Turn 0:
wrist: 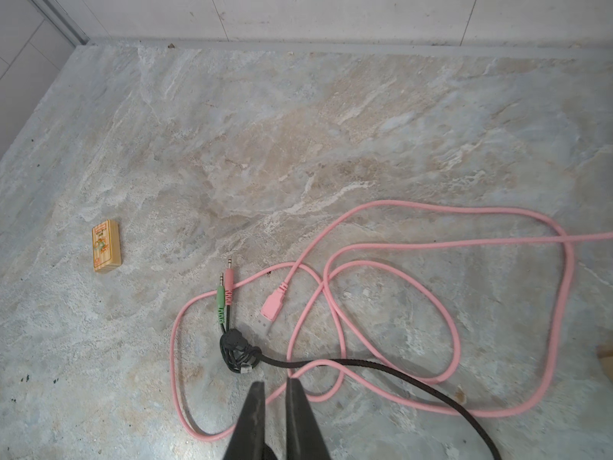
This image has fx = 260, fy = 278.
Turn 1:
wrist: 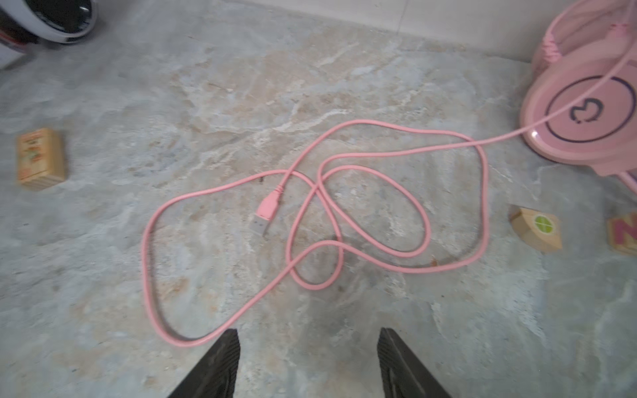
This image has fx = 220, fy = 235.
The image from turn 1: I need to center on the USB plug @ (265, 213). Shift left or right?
Left.
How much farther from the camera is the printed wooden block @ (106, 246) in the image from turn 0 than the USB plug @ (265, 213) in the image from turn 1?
11.3 cm.
